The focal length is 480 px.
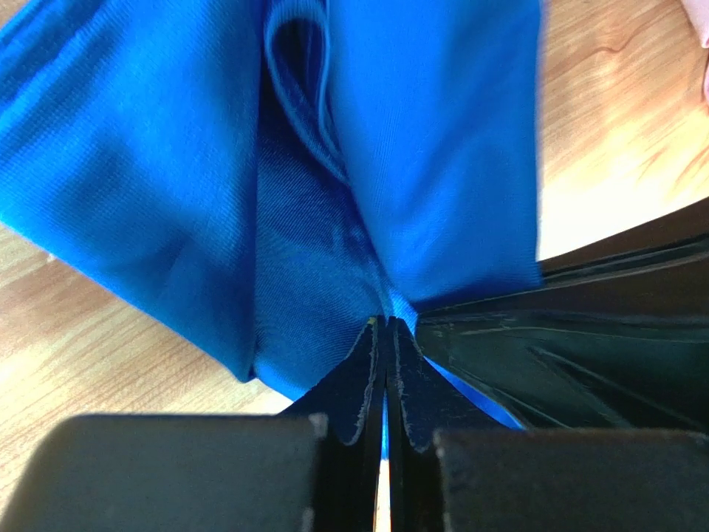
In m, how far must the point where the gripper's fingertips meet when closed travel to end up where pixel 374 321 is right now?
0.01

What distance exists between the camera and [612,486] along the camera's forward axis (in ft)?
0.10

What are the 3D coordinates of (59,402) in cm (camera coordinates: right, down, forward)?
(-6.6, 3.1, 11.1)

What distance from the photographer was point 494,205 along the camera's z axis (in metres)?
0.11

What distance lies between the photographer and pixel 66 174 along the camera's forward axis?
0.09 meters

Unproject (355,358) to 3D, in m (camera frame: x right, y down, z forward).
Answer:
(0.000, 0.021, 0.109)

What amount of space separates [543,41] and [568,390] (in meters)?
0.12

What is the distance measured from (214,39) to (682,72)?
0.22 metres

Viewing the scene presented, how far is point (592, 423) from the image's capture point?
9.6 centimetres

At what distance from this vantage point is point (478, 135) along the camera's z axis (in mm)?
110

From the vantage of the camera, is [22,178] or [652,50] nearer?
[22,178]

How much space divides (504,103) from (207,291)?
0.270 feet

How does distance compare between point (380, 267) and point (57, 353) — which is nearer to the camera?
point (57, 353)

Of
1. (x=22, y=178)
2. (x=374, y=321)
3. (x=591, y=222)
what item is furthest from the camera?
(x=591, y=222)

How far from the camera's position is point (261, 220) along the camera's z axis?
119mm

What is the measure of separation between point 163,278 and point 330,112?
0.05m

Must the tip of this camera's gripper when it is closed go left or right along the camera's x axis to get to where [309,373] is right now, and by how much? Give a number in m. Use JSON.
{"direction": "left", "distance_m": 0.022}

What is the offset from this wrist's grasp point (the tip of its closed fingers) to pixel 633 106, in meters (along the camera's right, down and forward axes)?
(0.113, -0.091, 0.054)

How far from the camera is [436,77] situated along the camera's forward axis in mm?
107

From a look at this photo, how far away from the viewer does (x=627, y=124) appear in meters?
0.20

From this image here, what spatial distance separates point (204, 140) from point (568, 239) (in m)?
0.16

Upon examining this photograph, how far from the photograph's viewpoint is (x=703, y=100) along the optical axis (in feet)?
0.78

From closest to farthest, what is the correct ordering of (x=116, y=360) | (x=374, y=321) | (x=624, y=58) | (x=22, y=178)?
(x=22, y=178) < (x=116, y=360) < (x=374, y=321) < (x=624, y=58)

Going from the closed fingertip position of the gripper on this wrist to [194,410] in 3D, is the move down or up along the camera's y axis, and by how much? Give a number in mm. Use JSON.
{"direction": "down", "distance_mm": 18}

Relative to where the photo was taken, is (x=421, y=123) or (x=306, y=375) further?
(x=306, y=375)

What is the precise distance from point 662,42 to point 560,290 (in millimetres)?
177

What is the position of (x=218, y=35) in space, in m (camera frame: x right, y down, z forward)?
(-0.027, -0.046, 0.099)
